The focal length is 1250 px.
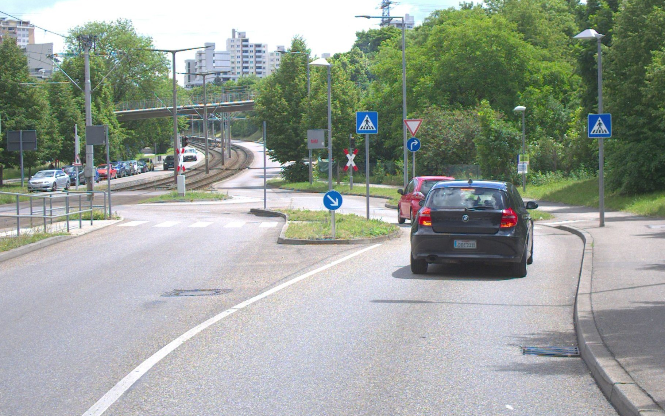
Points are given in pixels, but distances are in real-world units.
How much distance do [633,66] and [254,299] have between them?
3238 cm

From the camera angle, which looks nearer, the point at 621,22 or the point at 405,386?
the point at 405,386

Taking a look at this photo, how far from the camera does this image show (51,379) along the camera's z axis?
30.6ft

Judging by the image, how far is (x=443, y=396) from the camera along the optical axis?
8791 mm

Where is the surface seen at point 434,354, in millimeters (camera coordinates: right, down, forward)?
(881, 1256, 10780)

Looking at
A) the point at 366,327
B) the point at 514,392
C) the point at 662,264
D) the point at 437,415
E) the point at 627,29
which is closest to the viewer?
the point at 437,415

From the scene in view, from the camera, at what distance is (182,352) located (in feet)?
35.1

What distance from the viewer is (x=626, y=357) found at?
390 inches

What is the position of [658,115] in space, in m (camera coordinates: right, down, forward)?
(11.57, -3.28, 44.44)

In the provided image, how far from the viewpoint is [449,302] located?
588 inches

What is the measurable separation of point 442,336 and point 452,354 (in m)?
1.25

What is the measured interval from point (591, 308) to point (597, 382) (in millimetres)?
4038

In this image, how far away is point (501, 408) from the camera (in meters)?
8.37

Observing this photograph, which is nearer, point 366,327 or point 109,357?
point 109,357

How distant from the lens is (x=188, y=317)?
43.4 feet

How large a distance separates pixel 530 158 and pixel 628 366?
1864 inches

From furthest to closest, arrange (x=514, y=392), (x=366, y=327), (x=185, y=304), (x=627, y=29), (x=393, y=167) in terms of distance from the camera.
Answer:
(x=393, y=167)
(x=627, y=29)
(x=185, y=304)
(x=366, y=327)
(x=514, y=392)

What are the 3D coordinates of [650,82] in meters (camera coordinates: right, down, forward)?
(11.13, -4.36, 43.84)

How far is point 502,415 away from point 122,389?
9.02 feet

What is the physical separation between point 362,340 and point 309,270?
25.0 ft

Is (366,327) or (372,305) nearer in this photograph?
(366,327)

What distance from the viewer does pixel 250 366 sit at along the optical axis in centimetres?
1010

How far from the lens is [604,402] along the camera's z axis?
8671mm
